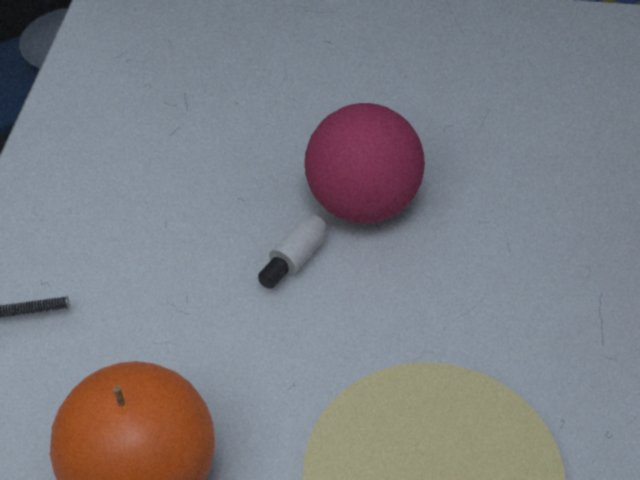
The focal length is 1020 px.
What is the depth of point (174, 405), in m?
0.373
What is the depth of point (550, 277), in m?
0.475
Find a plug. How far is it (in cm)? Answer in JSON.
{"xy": [293, 250], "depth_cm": 46.9}
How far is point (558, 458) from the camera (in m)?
0.411
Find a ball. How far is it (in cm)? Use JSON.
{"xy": [364, 163], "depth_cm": 45.6}
